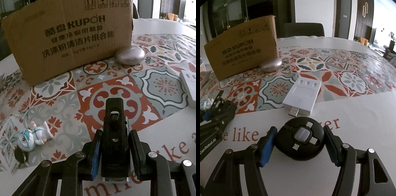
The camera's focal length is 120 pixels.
Prompt: Depth ordering question: the brown cardboard box @ (68, 38) in front of the small white-and-blue figurine @ (32, 139) relative to the camera? (Y/N)
Response: N.

Prompt: whats closer to the camera the point at (180, 151) or the patterned mat @ (164, 85)
Response: The point at (180, 151).

Prompt: How far would I have to move to get from the point at (120, 93) to the brown cardboard box @ (68, 38) in a straight line?
Response: ~5.0 in.

Prompt: What distance separates the point at (147, 22) from the camera?
Response: ~18.9 in.

